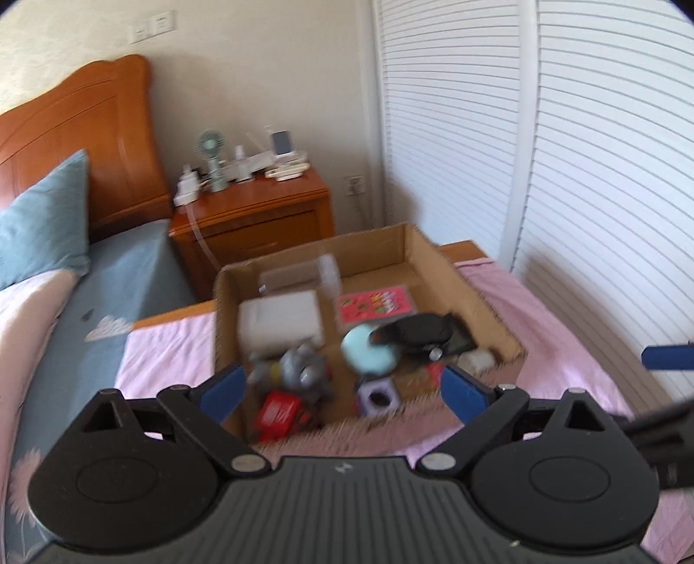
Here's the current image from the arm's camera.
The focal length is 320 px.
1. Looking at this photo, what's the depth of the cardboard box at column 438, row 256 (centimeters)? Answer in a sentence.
Looking through the camera, the cardboard box at column 438, row 256 is about 35.2 centimeters away.
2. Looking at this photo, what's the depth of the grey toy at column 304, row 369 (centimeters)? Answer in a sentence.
Looking through the camera, the grey toy at column 304, row 369 is about 26.8 centimeters away.
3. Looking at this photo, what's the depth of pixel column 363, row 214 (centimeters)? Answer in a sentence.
Looking through the camera, pixel column 363, row 214 is about 143.8 centimeters away.
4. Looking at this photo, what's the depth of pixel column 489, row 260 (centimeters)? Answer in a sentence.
Looking through the camera, pixel column 489, row 260 is about 45.4 centimeters away.
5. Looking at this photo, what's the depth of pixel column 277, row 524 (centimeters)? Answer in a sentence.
Looking through the camera, pixel column 277, row 524 is about 4.2 centimeters away.
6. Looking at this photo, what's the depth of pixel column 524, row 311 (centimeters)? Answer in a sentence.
Looking through the camera, pixel column 524, row 311 is about 35.8 centimeters away.
